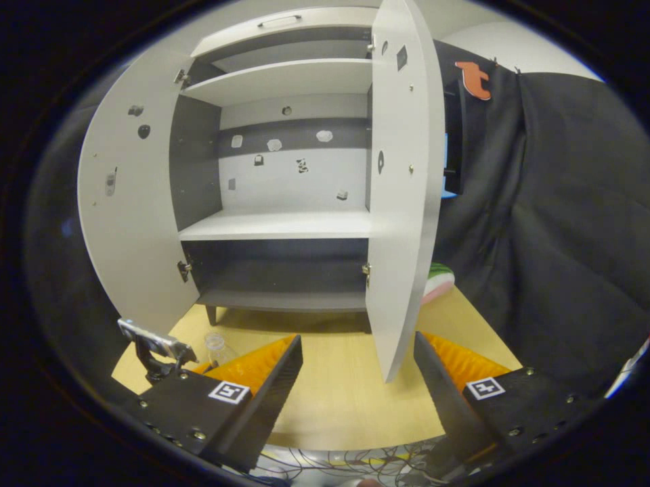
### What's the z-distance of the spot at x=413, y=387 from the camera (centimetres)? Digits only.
37.8

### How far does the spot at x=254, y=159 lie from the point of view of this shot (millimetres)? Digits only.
644

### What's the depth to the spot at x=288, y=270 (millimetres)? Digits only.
732

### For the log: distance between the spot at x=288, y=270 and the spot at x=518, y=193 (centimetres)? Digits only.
105.9

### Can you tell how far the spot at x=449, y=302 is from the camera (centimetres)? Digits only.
68.4

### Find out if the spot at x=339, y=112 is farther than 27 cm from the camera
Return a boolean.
True

